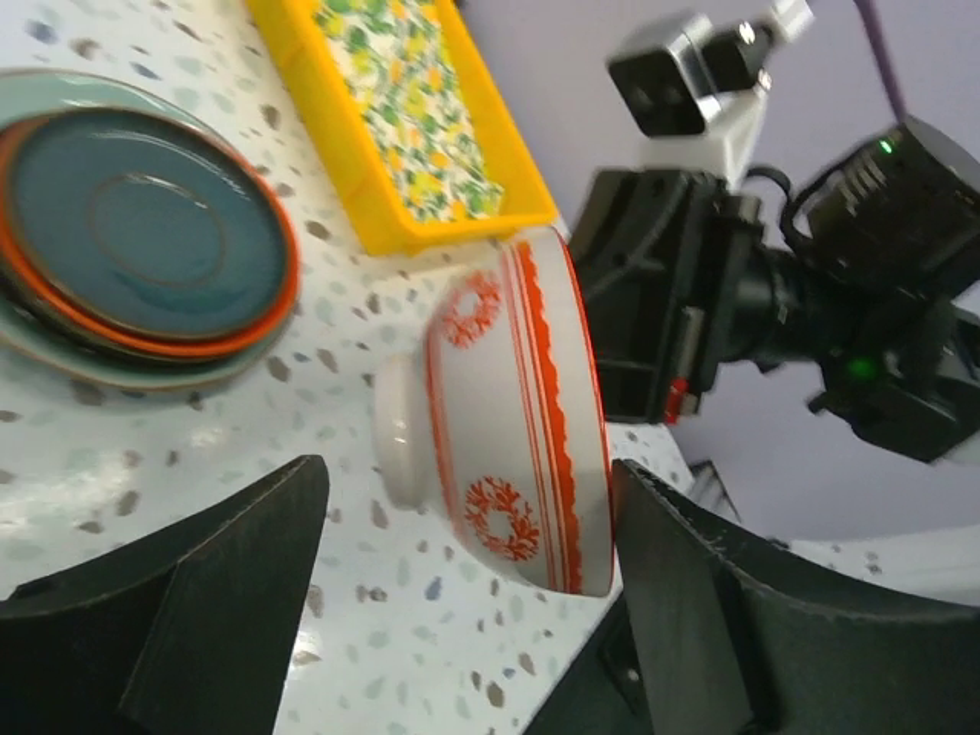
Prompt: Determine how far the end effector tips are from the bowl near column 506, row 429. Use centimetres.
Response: 1.8 cm away.

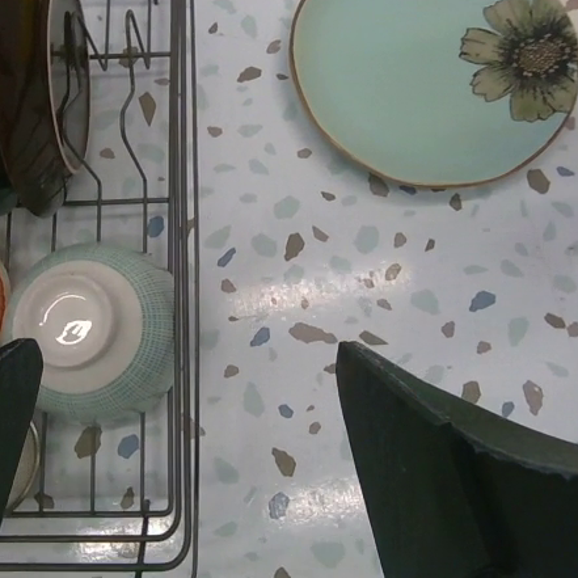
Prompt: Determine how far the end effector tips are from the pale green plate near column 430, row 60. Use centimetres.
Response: 33.2 cm away.

